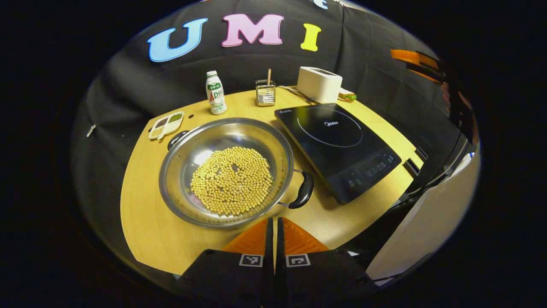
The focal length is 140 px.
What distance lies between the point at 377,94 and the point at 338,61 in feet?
1.41

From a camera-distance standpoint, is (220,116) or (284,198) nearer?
(284,198)

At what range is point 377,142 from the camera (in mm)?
295

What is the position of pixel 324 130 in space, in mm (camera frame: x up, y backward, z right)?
(77, -327, 133)

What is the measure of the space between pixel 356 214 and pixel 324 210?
0.248 feet

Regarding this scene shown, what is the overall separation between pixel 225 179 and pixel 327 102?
508mm

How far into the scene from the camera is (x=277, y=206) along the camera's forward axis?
9.68 inches

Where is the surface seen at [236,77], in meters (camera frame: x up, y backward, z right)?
(0.510, -0.638, -0.207)

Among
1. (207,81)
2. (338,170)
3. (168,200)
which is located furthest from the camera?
(207,81)

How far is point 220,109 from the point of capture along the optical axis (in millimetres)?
470

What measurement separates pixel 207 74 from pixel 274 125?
320mm

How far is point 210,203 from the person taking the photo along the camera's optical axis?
9.22 inches

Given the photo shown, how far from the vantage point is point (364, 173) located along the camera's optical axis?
238 millimetres

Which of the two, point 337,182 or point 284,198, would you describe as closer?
point 337,182

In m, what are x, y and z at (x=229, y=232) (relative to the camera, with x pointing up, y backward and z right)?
(-0.155, -0.204, -0.078)

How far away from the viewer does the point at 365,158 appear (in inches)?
10.29

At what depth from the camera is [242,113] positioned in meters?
0.49

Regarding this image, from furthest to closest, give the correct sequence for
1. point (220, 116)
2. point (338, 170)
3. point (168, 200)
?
point (220, 116) → point (338, 170) → point (168, 200)

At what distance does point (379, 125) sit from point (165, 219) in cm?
79.1

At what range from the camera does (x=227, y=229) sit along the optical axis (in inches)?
8.20

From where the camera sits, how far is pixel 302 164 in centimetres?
31.8

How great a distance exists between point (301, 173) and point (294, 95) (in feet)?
1.61

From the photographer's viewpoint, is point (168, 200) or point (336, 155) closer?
point (168, 200)
